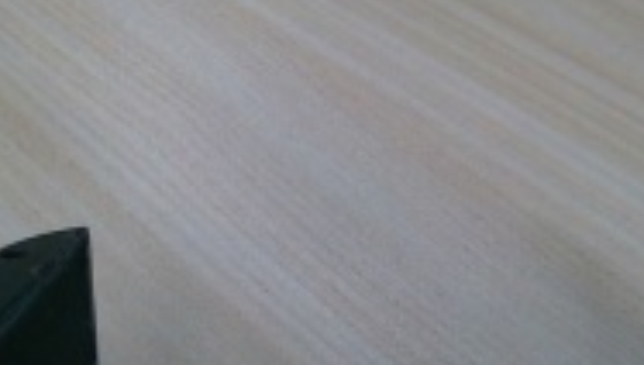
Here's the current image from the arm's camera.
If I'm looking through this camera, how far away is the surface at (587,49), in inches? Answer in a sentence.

The surface at (587,49) has a depth from the camera of 6.6 in.

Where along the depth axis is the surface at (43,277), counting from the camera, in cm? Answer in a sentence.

In this image, the depth of the surface at (43,277) is roughly 8.0 cm.

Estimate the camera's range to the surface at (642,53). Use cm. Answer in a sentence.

From the viewpoint of this photo, the surface at (642,53) is 16.9 cm away.

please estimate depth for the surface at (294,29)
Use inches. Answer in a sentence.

The surface at (294,29) appears at a camera distance of 6.6 in.

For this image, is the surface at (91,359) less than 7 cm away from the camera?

no

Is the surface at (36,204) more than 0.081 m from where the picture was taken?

yes

